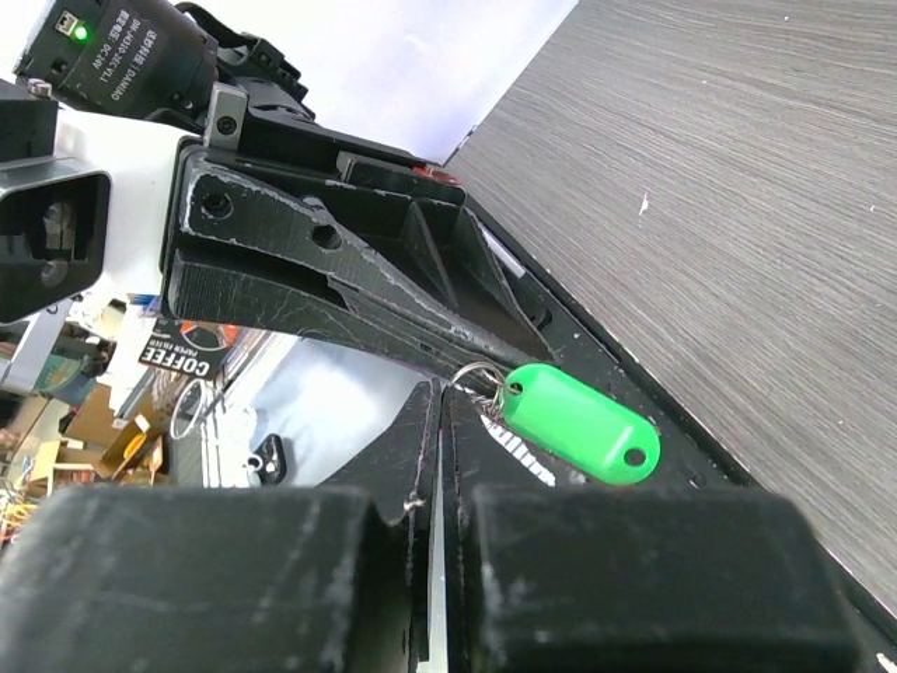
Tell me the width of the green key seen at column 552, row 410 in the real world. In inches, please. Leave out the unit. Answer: 0.8
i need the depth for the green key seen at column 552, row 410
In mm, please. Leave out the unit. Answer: 154
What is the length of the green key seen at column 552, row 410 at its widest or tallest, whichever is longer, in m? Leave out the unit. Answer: 0.046
